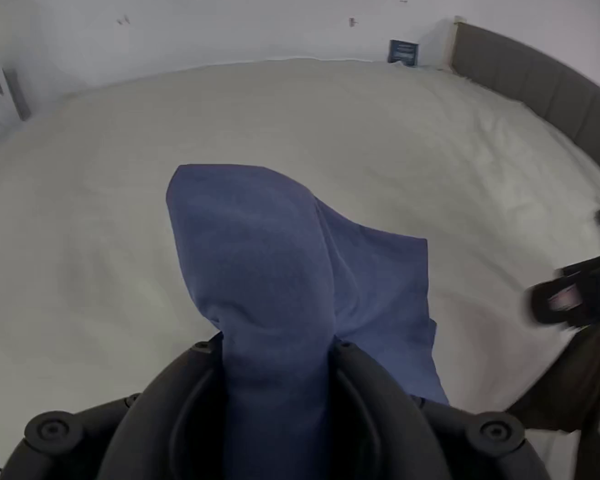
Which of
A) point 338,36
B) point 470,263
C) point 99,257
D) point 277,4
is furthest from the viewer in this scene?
point 338,36

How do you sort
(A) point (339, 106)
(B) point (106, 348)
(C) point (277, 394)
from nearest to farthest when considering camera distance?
(C) point (277, 394) < (B) point (106, 348) < (A) point (339, 106)

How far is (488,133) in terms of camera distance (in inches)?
20.32

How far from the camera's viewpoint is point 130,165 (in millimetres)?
337

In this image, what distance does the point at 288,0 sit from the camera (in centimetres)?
74.7

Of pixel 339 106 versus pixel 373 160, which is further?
pixel 339 106

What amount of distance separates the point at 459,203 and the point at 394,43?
114.0 cm

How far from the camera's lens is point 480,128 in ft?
1.721

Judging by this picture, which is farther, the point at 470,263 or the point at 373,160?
the point at 373,160

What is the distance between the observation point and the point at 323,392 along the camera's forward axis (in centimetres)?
8.9

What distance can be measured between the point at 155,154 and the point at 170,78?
1.870 feet

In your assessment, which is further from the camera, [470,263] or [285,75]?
[285,75]

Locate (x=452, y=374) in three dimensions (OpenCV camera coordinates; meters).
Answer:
(0.142, 0.126, 0.195)

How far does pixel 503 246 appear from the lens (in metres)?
0.291

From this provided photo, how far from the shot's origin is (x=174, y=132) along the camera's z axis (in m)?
0.408

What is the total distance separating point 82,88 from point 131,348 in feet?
4.057

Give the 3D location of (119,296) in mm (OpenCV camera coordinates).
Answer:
(-176, 59, 211)

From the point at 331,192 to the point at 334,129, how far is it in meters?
0.179

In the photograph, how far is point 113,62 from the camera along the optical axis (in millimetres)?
713

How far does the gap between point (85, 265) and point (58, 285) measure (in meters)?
0.044

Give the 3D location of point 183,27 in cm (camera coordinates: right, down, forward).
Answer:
(-44.7, -84.2, 71.8)

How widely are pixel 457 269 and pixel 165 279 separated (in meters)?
0.313

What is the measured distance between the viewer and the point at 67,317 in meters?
0.185
